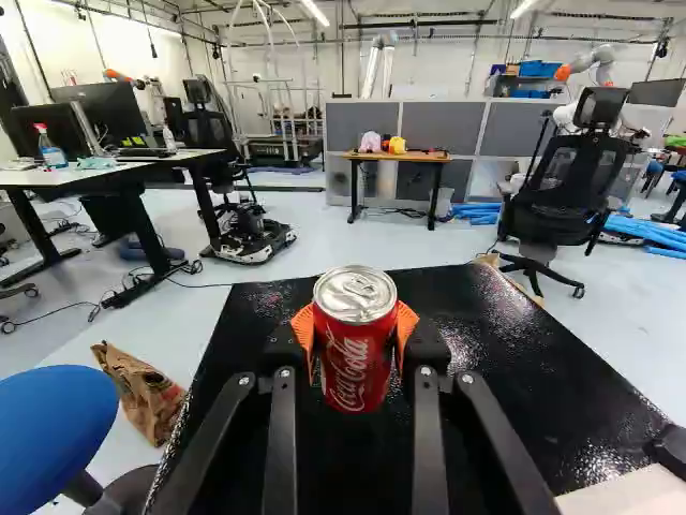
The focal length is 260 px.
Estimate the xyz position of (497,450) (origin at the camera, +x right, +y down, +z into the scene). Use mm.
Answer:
(52, 66, 92)

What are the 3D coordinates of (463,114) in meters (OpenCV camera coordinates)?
(1.116, -1.561, 2.599)

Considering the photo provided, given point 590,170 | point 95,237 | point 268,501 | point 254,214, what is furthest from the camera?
point 95,237

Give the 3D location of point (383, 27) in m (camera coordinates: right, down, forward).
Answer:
(0.649, -5.331, 5.611)

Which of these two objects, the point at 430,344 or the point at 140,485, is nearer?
the point at 430,344

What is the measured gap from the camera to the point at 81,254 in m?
2.256

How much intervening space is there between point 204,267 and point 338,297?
7.231 feet

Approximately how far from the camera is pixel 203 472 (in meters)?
0.085

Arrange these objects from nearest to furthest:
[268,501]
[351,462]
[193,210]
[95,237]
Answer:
[268,501]
[351,462]
[95,237]
[193,210]

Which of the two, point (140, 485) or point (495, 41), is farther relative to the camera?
point (495, 41)

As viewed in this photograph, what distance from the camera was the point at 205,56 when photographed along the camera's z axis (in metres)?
6.349

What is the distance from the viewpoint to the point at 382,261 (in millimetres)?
2140

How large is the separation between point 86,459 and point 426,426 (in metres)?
0.620

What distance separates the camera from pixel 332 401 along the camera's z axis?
0.209 metres

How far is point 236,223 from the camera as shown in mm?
2168

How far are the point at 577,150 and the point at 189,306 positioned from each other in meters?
2.353

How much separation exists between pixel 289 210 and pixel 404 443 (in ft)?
10.614

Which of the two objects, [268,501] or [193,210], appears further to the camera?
[193,210]

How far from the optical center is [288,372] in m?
0.125

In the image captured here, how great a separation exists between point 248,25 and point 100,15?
2880 millimetres

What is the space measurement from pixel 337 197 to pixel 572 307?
2.649m

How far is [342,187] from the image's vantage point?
129.70 inches

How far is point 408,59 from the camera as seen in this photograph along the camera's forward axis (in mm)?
5817
